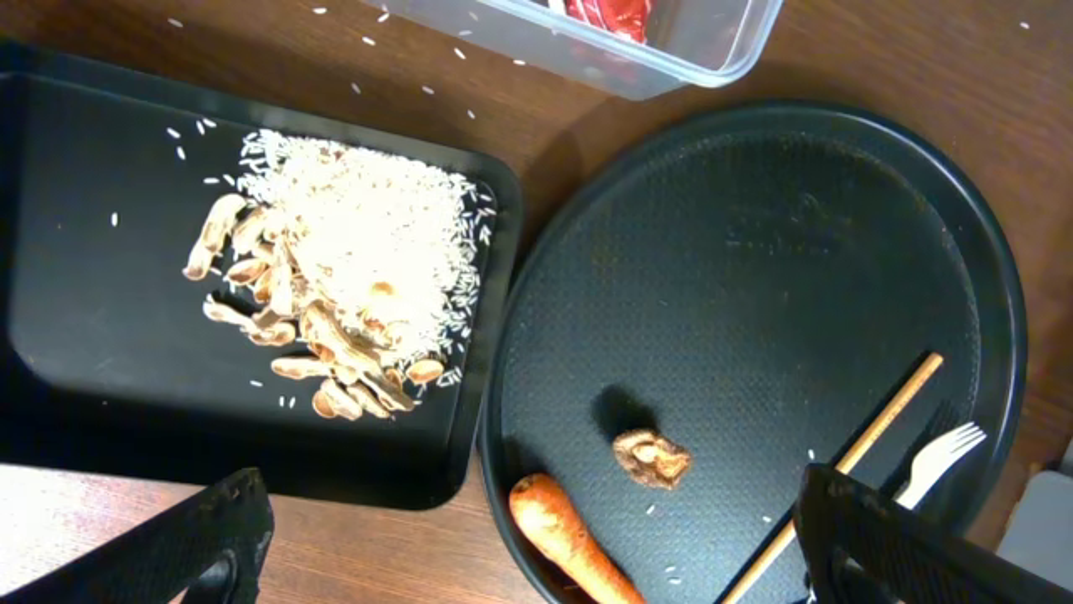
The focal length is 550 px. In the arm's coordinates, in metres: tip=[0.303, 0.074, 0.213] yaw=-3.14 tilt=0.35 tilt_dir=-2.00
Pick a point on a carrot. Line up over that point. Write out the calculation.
Carrot: at (570, 537)
Where the gripper would land: (477, 309)
Offset right in the image ≈ 0.052 m
Offset up in the image ≈ -0.130 m
Image right, in the arm's axes = (cos(yaw), sin(yaw)) = (cos(-3.14), sin(-3.14)) = (-1.000, -0.002)
Image up, in the arm's axes = (-sin(yaw), cos(yaw)) = (0.002, -1.000)
Move = offset right · image right + offset up · image up = 0.052 · (-1.000, -0.002) + (-0.130) · (0.002, -1.000) = (-0.052, 0.130) m
Goal = tip + move = (0.303, 0.074) + (-0.052, 0.130) = (0.251, 0.204) m
Distance to move = √((-0.052)² + 0.130²) = 0.140 m
Lined up before moving (within 0.02 m)? 0.140 ≥ 0.02, so no
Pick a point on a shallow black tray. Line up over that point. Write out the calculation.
Shallow black tray: at (101, 202)
Where the gripper would land: (477, 309)
Offset right in the image ≈ -0.191 m
Offset up in the image ≈ 0.058 m
Image right, in the arm's axes = (cos(yaw), sin(yaw)) = (cos(-3.14), sin(-3.14)) = (-1.000, -0.002)
Image up, in the arm's axes = (-sin(yaw), cos(yaw)) = (0.002, -1.000)
Move = offset right · image right + offset up · image up = -0.191 · (-1.000, -0.002) + 0.058 · (0.002, -1.000) = (0.191, -0.058) m
Goal = tip + move = (0.303, 0.074) + (0.191, -0.058) = (0.494, 0.016) m
Distance to move = √(0.191² + (-0.058)²) = 0.200 m
Lined up before moving (within 0.02 m)? 0.200 ≥ 0.02, so no
